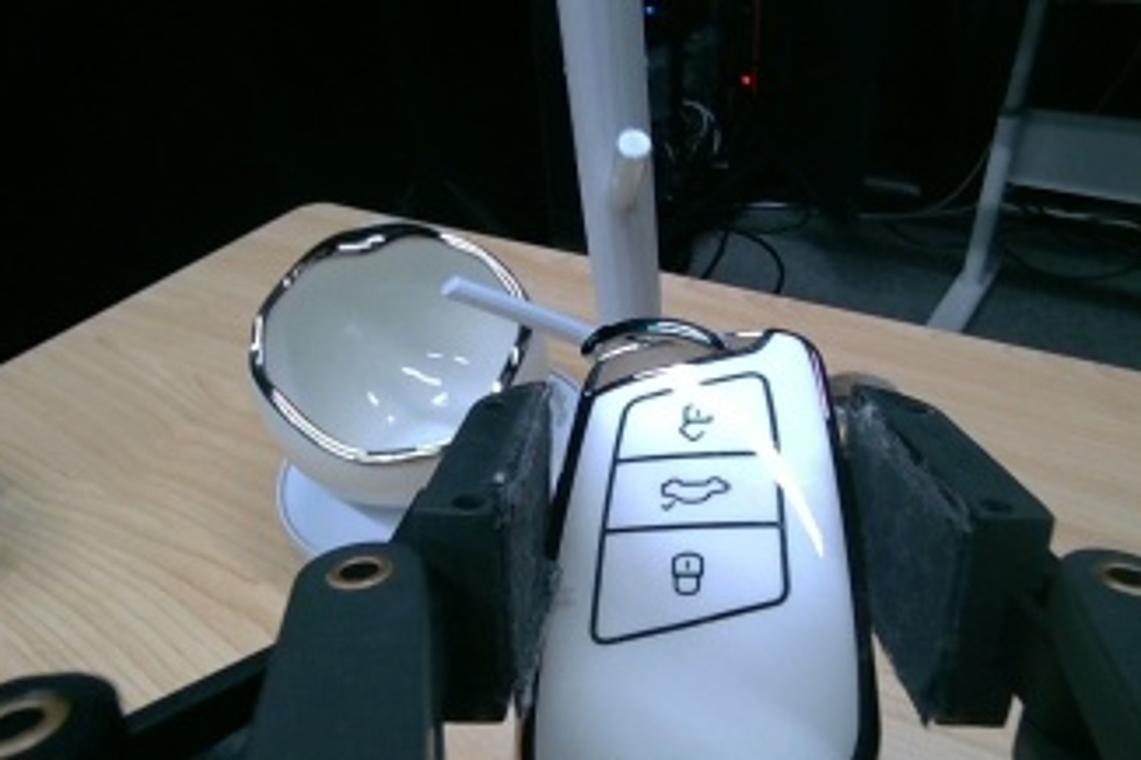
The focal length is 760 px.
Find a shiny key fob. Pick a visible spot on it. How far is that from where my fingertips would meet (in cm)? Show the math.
Where the fingertips would meet: at (695, 464), depth ≈ 11.2 cm
Shiny key fob: at (701, 709), depth ≈ 8.1 cm
Forward = object depth − fingertip depth = 8.1 − 11.2 = -3.1 cm
Right of the fingertips ≈ -0.2 cm
Down from the fingertips ≈ 2.4 cm
Straight-line distance = √(forward² + right² + down²) = √((-3.1)² + (-0.2)² + 2.4²) = 3.9 cm
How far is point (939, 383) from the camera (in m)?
0.428
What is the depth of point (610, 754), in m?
0.079
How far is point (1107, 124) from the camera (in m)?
1.362
